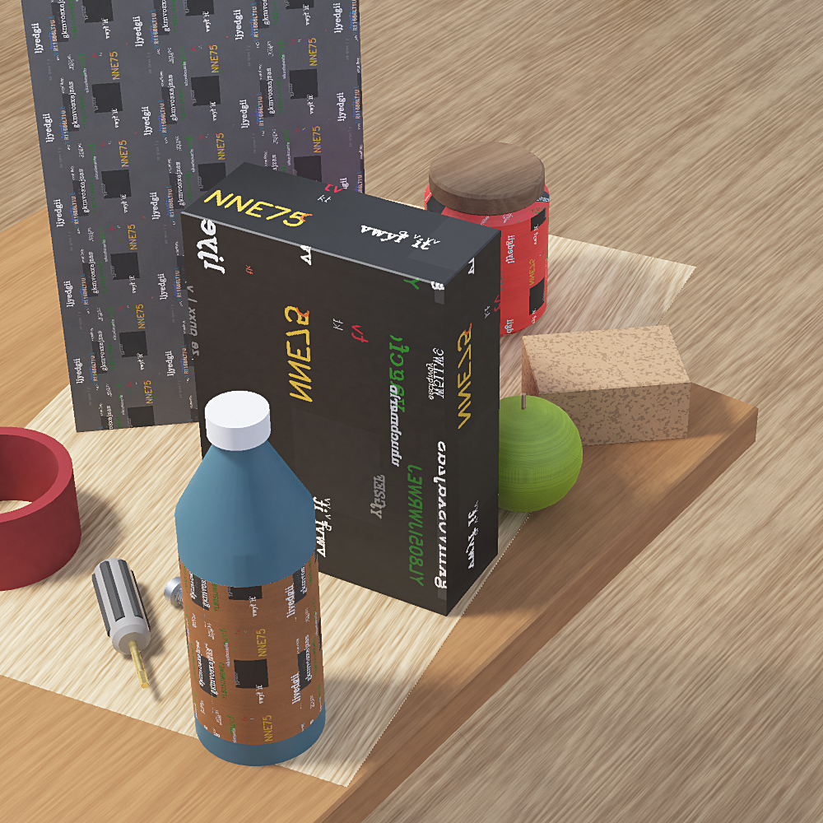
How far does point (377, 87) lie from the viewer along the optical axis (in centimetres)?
323.2

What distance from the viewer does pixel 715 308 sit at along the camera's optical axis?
8.957 ft

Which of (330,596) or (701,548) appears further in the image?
(701,548)

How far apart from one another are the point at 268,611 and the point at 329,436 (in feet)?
0.48

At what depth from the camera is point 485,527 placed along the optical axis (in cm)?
121.6

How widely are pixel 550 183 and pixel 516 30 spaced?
47.7 centimetres

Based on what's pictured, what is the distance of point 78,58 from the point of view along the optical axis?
3.955ft

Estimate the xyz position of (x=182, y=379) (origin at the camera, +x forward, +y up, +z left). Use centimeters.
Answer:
(133.6, 1.9, 13.9)

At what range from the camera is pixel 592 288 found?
4.841 feet

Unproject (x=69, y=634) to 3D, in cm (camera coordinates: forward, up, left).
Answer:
(119.6, -12.1, 18.6)

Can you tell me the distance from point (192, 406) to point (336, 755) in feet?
1.01

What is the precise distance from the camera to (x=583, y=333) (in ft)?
4.44

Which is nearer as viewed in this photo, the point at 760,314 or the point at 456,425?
the point at 456,425

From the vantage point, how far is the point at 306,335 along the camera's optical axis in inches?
44.99

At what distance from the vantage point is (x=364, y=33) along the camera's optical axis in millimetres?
3382

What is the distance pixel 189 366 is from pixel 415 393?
247 millimetres

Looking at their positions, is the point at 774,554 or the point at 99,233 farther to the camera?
the point at 774,554
